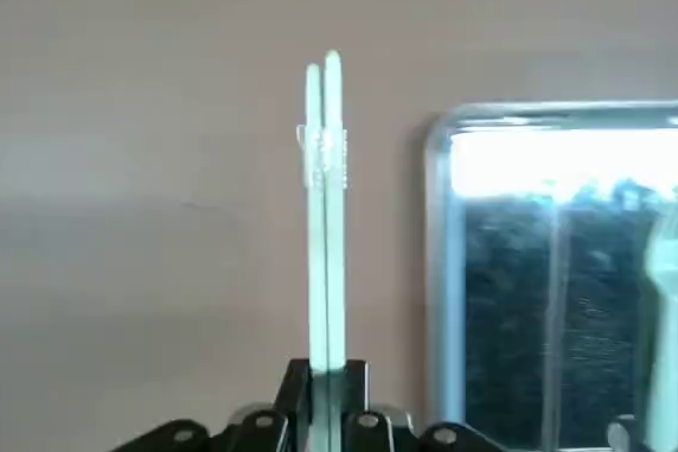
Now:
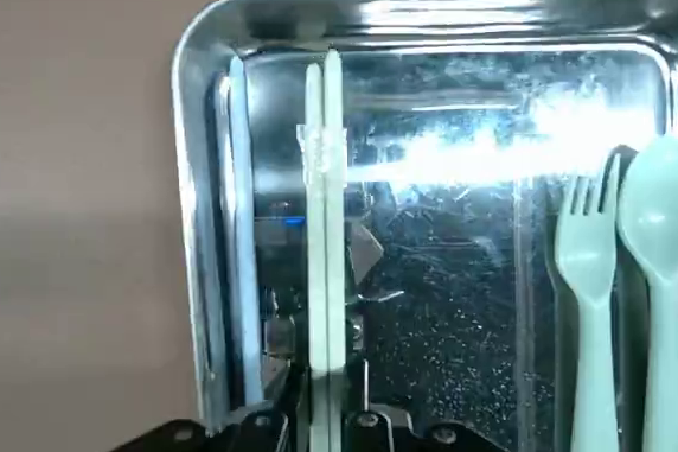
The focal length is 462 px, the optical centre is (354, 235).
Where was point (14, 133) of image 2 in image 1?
hidden
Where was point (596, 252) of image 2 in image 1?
[677, 265]
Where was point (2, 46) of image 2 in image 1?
hidden
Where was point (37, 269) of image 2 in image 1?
hidden
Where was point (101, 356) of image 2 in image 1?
[352, 316]
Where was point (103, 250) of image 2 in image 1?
[359, 249]
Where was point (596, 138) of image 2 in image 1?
out of view
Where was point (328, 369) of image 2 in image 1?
moved
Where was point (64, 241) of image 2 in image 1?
hidden
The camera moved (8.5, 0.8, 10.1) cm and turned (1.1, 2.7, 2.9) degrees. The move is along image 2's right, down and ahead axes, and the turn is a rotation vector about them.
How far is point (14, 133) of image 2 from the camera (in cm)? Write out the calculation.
Same point in image 1: hidden, so can't triangulate
Depth ≈ 16.7 cm
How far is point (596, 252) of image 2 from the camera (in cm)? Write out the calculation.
Same point in image 1: (677, 265)
Lens distortion: small
Without the rotation = (677, 265) rotated by (-1.1, -2.7, -2.9) degrees = (647, 257)
Shift in x = 647 - 596 = 51 px
Pixels from centre = 647 - 354 = 293 px
Depth = (focal length * move right - pixels from centre * move ahead) / shift = (462 * 8.5 - 293 * 10.1) / 51 = (3927 - 2959.3) / 51 = 967.7 / 51 = 19.0 cm
